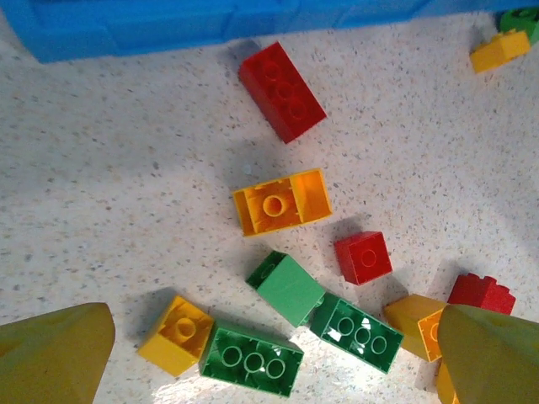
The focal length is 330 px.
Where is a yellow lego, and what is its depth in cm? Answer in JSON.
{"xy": [174, 344], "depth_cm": 19.4}
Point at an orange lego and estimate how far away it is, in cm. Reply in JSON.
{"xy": [414, 315], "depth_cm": 23.8}
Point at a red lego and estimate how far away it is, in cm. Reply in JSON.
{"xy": [280, 92], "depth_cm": 23.3}
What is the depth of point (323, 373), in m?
0.250
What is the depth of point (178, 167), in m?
0.228
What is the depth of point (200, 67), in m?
0.236
